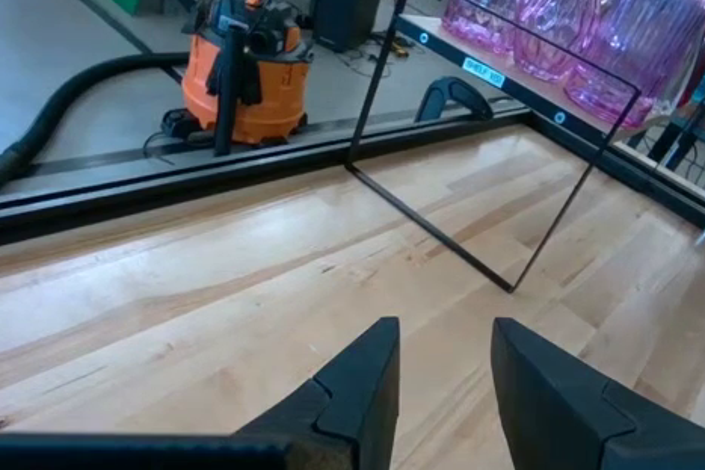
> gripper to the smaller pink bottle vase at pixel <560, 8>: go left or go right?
right
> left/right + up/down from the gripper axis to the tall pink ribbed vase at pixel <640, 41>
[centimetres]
14.6 centimetres to the right, 7.9 centimetres up
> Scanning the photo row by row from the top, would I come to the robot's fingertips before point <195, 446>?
yes
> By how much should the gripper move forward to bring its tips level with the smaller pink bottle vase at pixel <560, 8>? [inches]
about 11.7 inches
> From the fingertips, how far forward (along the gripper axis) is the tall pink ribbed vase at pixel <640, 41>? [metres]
about 0.262 metres
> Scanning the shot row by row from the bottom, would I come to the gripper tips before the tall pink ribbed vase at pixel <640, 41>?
yes
